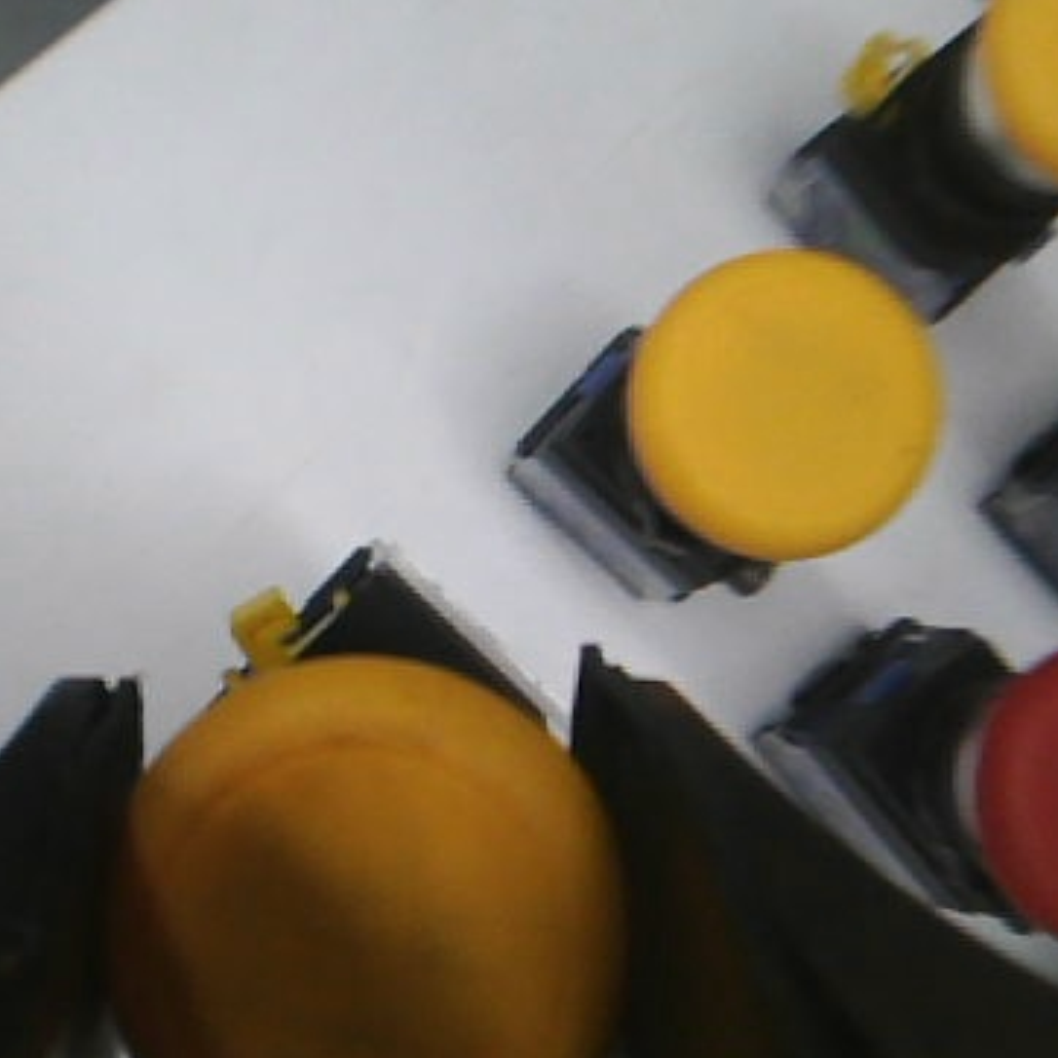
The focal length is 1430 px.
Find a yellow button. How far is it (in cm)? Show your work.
Pixel: (781, 381)
Opposite edges: (675, 515), (894, 296)
Size in pixels = √((894 − 675)² + (515 − 296)²) = 310 px
True size ≈ 3.9 cm
Distance from the camera = focal length × true size / size in pixels = 1430 × 3.9 / 310 = 18.0 cm
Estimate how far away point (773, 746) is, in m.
0.237
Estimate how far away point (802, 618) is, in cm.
25.1
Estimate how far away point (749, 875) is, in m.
0.088
